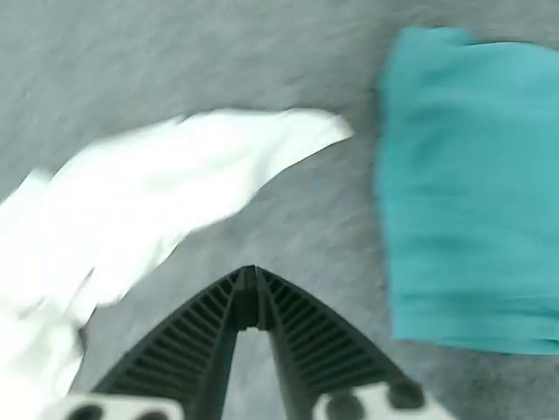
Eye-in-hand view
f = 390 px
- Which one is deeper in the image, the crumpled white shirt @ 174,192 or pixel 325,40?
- pixel 325,40
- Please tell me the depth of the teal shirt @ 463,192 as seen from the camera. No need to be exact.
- 27 cm
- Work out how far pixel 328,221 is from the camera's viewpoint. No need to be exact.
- 28 cm
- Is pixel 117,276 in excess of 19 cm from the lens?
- yes
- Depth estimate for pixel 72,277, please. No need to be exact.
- 27 cm
